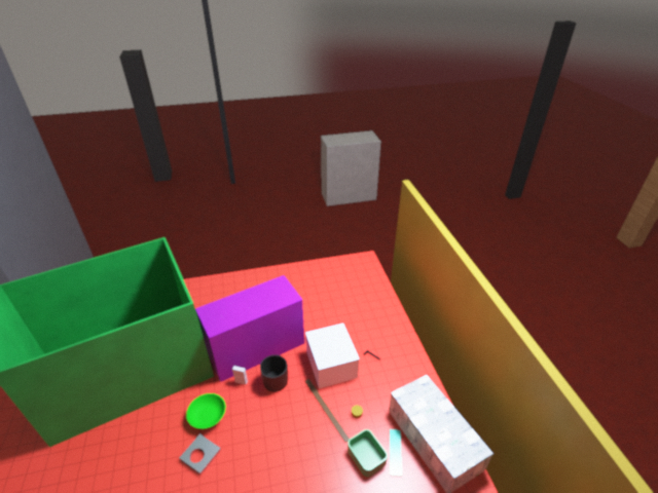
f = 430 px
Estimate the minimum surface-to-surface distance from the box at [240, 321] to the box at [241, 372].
11 millimetres.
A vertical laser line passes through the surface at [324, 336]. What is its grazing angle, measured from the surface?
90°.
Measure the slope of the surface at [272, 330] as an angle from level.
90°.
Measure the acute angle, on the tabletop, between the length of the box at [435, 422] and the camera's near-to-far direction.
28°.
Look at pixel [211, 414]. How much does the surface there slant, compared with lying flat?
1°.
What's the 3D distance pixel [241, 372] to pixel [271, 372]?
85 millimetres.
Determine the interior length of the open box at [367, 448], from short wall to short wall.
69 millimetres.
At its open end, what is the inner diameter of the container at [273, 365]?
60 millimetres.
